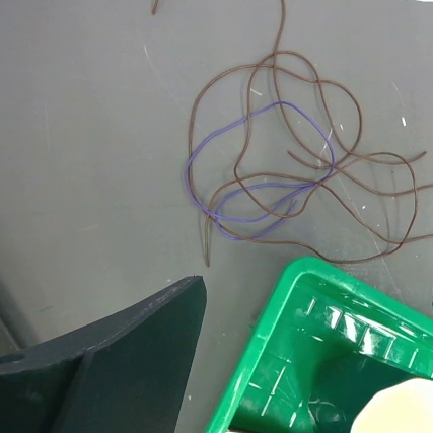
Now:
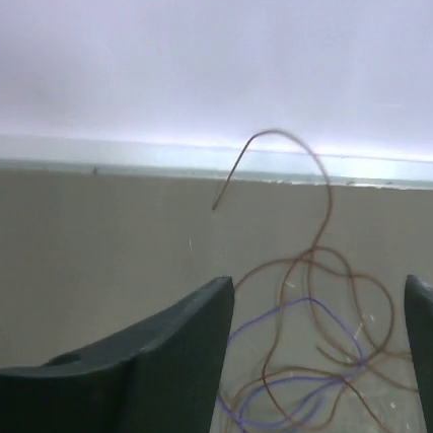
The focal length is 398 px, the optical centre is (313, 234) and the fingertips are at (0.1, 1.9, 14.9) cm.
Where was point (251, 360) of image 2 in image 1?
[221, 165]
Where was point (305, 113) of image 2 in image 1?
out of view
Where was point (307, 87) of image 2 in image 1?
out of view
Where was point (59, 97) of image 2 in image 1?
out of view
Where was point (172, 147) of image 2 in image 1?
out of view
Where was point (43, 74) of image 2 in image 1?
out of view
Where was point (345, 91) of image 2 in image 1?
out of view
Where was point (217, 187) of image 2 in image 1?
out of view
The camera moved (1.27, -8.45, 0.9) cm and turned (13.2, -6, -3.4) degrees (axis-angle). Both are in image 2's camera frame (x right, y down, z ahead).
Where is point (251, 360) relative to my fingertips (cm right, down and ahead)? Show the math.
In image 1: (221, 165)
Lens distortion: small
Corrected for the turn = (221, 165) rotated by (-13.2, 6, 3.4) degrees = (267, 254)
Disparity in y = 254 - 360 = -106 px
Pixels from centre = 254 - 234 = 20 px
Depth = (focal length × move down - pixels from centre × move ahead) / disparity = (398 × (-8.45) - 20 × 0.9) / (-106) = (-3363.1 - 18) / (-106) = -3381.1 / (-106) = 31.9 cm
Right of the camera = (x - centre x) × depth / focal length = (251 - 313) × 31.9 / 398 = -5.0 cm
Down from the camera = (y - centre y) × depth / focal length = (360 - 234) × 31.9 / 398 = 10.1 cm
Offset = (right, down, depth) - fingertips = (-5.0, 10.1, 31.9) - (0.1, 1.9, 14.9) = (-5.1, 8.2, 17.0) cm
Is that point where the fingertips would close? no
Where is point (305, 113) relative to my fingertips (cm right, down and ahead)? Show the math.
In image 1: out of view, so can't triangulate
Estimated depth ≈ 32.4 cm
Right of the camera ≈ -0.6 cm
Down from the camera ≈ -10.0 cm
Offset = (right, down, depth) - fingertips = (-0.6, -10.0, 32.4) - (0.1, 1.9, 14.9) = (-0.7, -11.9, 17.5) cm
Is that point where the fingertips would close? no
